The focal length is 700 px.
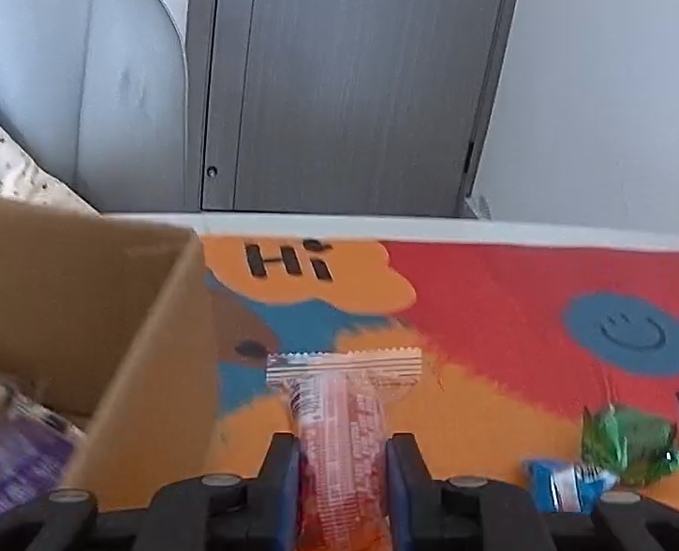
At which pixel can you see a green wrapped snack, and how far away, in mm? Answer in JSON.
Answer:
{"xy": [629, 442], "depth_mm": 275}

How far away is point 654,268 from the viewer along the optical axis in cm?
49.1

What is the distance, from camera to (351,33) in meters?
1.78

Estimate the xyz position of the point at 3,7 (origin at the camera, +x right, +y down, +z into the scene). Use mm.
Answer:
(-403, -323, 724)

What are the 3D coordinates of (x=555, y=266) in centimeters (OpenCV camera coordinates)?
(14.9, -0.7, 46.8)

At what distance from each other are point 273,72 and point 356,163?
36.6 cm

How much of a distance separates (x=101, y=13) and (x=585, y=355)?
0.69 meters

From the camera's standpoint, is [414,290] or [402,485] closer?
[402,485]

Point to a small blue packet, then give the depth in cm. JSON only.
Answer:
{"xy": [566, 485], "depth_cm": 26.0}

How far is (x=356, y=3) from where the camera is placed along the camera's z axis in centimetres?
173.7

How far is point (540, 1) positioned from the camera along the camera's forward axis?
1642 mm

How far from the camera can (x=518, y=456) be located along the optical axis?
0.998 feet

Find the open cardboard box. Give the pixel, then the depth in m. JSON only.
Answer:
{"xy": [0, 258], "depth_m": 0.240}

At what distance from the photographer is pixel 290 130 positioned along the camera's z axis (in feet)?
6.22

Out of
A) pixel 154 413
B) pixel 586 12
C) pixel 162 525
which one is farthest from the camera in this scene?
pixel 586 12

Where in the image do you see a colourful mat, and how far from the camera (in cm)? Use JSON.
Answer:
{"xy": [505, 315], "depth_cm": 40.5}

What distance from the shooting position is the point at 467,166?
81.01 inches

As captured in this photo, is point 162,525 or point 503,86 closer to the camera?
point 162,525

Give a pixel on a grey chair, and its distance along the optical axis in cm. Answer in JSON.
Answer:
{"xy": [0, 70], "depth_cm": 74.4}

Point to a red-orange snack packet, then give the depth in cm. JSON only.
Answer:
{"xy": [339, 455], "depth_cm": 13.9}

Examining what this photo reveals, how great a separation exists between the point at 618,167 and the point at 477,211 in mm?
715

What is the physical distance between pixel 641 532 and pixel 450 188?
6.725 feet

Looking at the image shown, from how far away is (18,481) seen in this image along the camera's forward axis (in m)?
0.19
